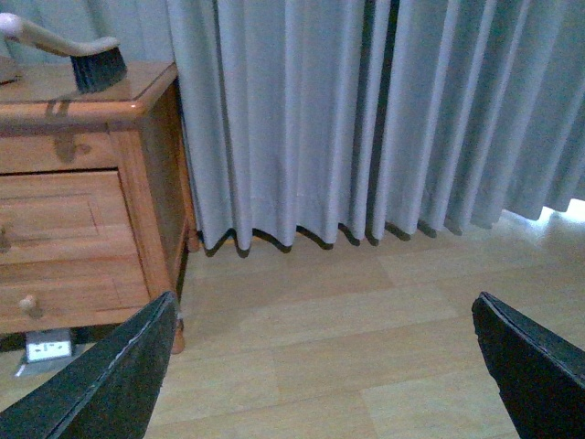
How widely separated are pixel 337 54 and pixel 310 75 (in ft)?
0.237

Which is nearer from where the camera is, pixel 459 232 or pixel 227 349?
pixel 227 349

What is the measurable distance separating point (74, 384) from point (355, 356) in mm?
745

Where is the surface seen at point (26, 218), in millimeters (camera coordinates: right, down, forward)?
(-391, -8, 529)

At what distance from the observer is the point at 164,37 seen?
74.1cm

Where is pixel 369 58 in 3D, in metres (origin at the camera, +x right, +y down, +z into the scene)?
(0.165, -0.354, 0.777)

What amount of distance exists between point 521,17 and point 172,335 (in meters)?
0.977

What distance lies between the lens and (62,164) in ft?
1.650

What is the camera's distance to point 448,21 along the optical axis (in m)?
0.744

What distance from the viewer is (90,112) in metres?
0.458

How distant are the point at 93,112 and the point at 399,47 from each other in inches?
24.28

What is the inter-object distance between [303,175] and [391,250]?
357 millimetres

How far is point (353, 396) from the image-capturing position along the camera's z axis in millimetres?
668

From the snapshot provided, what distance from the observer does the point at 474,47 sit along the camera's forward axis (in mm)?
788

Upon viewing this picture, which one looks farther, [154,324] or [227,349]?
[227,349]

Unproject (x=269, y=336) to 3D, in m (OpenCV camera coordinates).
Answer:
(-0.051, 0.245, 0.794)

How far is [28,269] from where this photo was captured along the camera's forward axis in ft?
1.874

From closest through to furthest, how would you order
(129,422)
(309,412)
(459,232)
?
(129,422) < (309,412) < (459,232)

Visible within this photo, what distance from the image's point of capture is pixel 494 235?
1092mm

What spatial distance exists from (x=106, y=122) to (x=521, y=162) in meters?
0.997

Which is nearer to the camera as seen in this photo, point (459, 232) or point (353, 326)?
point (353, 326)

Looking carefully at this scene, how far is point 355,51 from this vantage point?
779 mm

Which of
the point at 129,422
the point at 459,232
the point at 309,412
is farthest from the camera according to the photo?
the point at 459,232
